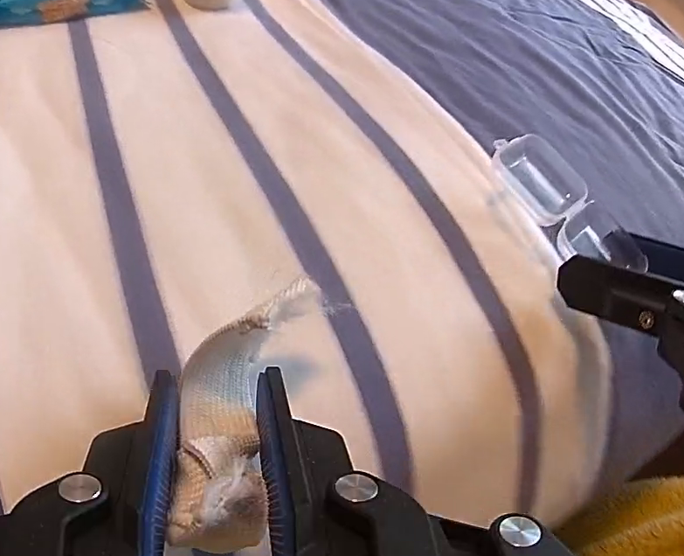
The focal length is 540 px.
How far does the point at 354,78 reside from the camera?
24.7cm

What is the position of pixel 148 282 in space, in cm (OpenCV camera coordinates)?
(-5.4, 0.2, 14.5)

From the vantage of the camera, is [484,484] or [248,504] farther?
[484,484]

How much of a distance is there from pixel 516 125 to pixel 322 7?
0.142 meters

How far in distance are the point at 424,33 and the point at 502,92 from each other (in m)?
0.069

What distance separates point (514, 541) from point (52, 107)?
0.696 ft

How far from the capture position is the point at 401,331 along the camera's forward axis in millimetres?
158

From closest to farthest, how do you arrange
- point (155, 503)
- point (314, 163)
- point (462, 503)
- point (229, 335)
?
point (155, 503), point (229, 335), point (462, 503), point (314, 163)

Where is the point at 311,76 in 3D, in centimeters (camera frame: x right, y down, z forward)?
(-1.2, -9.4, 24.0)

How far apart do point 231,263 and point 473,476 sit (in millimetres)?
98

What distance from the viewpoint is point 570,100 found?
292 millimetres

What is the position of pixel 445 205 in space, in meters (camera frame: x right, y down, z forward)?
(0.039, -0.026, 0.196)

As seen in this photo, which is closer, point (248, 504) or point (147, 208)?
point (248, 504)

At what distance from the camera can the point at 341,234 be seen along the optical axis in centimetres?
17.4

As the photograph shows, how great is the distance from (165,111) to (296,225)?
79mm

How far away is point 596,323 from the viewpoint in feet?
0.615

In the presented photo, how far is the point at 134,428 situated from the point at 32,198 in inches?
4.14

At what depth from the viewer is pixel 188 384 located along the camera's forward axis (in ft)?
0.378

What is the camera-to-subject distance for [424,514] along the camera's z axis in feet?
0.242

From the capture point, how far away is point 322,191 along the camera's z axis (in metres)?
0.186

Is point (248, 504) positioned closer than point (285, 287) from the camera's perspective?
Yes

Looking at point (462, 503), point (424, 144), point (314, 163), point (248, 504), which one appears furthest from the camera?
point (424, 144)

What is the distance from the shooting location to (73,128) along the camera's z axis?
0.181 metres
